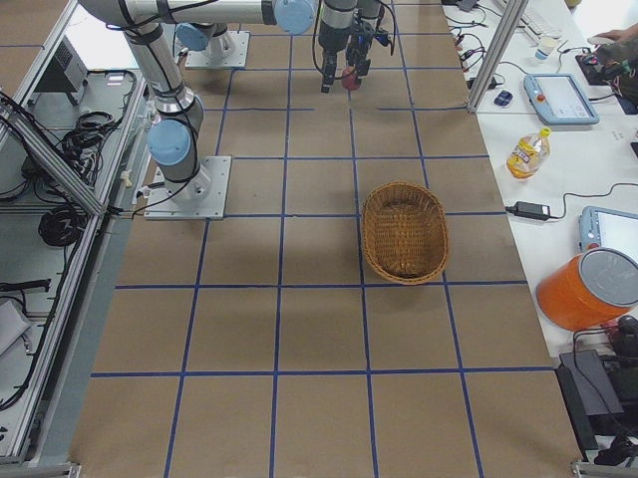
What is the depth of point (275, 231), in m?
1.151
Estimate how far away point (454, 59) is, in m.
1.568
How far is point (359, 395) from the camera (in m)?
0.916
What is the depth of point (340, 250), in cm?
111.7
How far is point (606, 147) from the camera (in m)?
1.410
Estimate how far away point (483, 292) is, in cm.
104.7
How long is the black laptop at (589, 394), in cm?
19.8
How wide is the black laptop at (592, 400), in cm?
13.6
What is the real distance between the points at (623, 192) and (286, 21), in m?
1.325
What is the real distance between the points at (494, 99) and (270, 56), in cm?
96.7
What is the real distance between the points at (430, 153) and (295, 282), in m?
0.669
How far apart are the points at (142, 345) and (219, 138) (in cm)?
74.9
